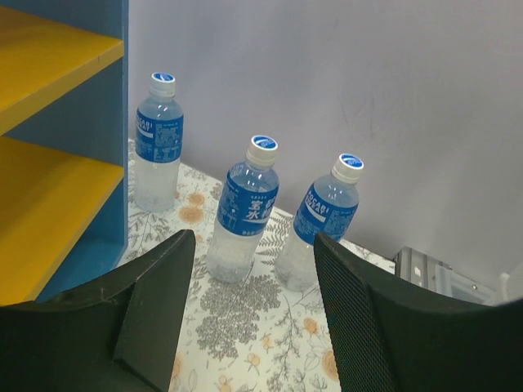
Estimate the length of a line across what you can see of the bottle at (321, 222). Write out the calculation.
True size ≈ 6.3 cm
Endpoints: (297, 210), (344, 234)
Size in the image = sqrt((344 - 297)^2 + (234 - 210)^2) = 53 px
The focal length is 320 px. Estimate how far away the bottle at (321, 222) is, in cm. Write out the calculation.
Depth = focal length * true size / size in the image = 320 * 6.3 / 53 = 38.0 cm
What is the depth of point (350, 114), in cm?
49.7
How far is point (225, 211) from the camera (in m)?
0.371
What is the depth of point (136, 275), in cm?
9.0
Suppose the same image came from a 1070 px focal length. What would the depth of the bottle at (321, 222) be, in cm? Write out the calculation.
Depth = focal length * true size / size in the image = 1070 * 6.3 / 53 = 127.2 cm
